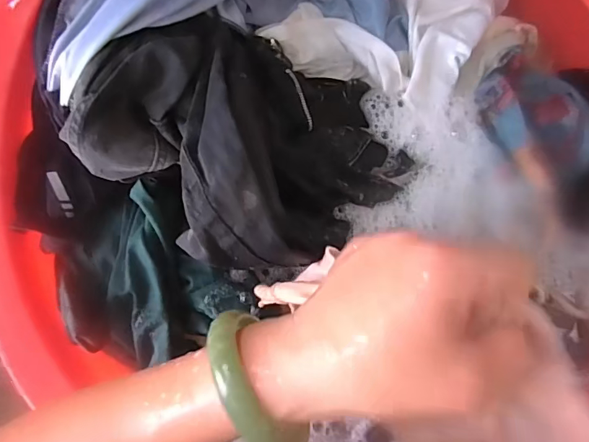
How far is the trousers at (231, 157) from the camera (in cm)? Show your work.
Edge pixels: (95, 56), (343, 244)
Physical size ≈ 27.2 cm
Size in pixels = √((343 - 95)² + (244 - 56)²) = 311 px
Focal length ≈ 440 px
Depth = focal length × physical size / size in pixels = 440 × 27.2 / 311 = 38.5 cm
